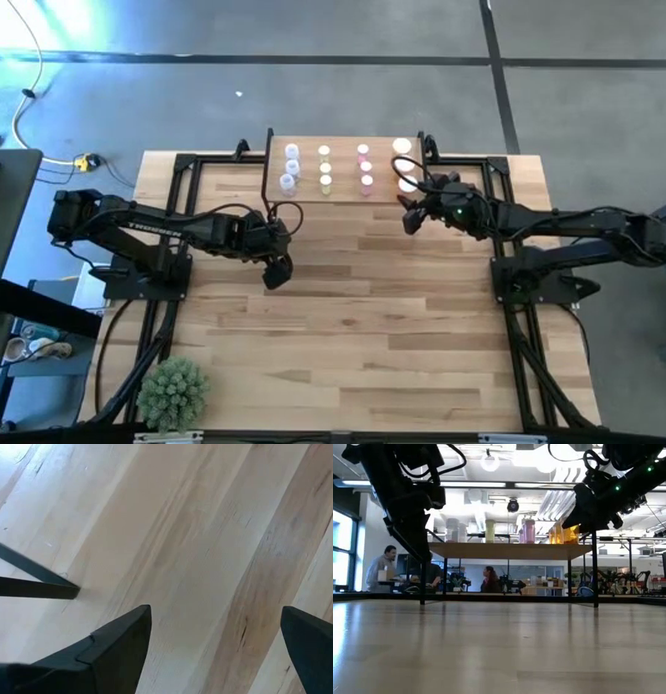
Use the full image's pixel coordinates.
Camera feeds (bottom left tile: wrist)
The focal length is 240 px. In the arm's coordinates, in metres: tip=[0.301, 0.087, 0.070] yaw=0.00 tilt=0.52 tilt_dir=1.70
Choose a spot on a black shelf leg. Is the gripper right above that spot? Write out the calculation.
Black shelf leg: pixel (16, 585)
Where the gripper would land: (220, 617)
Gap right in the picture: about -0.128 m
Gap up in the picture: about 0.019 m
Picture right, in the arm's axes = (cos(yaw), sin(yaw)) = (cos(0.00), sin(0.00)) = (1.000, 0.000)
Picture up, in the arm's axes = (-sin(yaw), cos(yaw)) = (0.000, 1.000)
Move = gap right * picture right + gap up * picture up = -0.128 * (1.000, 0.000) + 0.019 * (0.000, 1.000) = (-0.128, 0.019) m
Target = tip + move = (0.301, 0.087) + (-0.128, 0.019) = (0.173, 0.106) m
Length of the move = sqrt((-0.128)^2 + 0.019^2) = 0.129 m
Lined up (within 0.02 m)? 0.129 >= 0.02, so no
